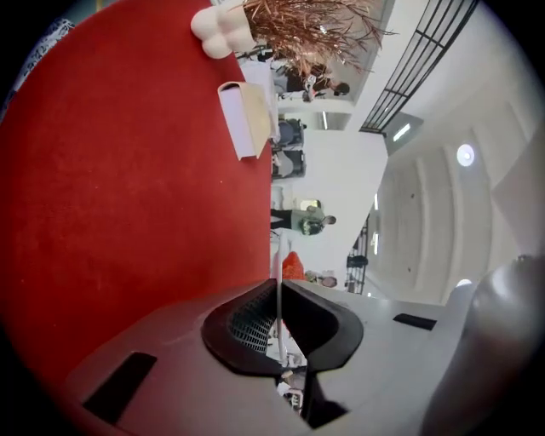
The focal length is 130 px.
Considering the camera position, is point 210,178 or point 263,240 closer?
point 210,178

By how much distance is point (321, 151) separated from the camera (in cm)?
305.5

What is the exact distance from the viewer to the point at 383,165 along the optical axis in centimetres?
281.8

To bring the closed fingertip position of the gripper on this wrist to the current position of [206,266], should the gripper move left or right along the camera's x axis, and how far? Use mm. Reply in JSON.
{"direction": "left", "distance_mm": 110}

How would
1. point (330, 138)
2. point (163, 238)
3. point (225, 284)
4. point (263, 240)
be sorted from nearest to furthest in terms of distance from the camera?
point (163, 238)
point (225, 284)
point (263, 240)
point (330, 138)

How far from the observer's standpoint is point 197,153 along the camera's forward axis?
0.146 meters

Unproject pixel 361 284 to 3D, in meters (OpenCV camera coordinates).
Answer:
(3.508, 2.807, 4.377)

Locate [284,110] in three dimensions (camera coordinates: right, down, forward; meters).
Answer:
(0.201, -2.486, 2.495)

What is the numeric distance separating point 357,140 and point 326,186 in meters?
1.737

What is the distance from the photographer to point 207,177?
17.2 cm

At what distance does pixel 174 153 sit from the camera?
4.38 inches

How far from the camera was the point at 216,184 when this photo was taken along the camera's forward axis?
0.197 metres

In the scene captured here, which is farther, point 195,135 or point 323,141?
point 323,141

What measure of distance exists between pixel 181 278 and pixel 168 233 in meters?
0.056

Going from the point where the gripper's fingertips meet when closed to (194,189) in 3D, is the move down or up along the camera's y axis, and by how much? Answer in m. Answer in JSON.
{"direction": "up", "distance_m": 0.089}

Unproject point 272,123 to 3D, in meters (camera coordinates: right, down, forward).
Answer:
(-0.034, -0.982, 1.173)

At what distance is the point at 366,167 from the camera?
9.486 ft

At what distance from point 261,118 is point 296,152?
8.221 feet

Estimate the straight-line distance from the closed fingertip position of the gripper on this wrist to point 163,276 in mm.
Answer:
122

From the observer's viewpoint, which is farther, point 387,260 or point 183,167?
point 387,260

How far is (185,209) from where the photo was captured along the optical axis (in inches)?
5.27

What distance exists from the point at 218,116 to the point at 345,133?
160.97 inches

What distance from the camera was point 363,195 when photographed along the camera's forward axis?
291.0 centimetres

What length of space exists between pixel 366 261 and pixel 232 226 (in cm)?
556.0

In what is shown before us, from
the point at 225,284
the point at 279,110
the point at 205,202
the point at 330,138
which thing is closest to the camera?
the point at 205,202

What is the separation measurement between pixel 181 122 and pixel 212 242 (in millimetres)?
170

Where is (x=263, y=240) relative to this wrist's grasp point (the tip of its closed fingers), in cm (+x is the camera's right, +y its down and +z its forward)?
(-5.7, 4.0, 38.9)
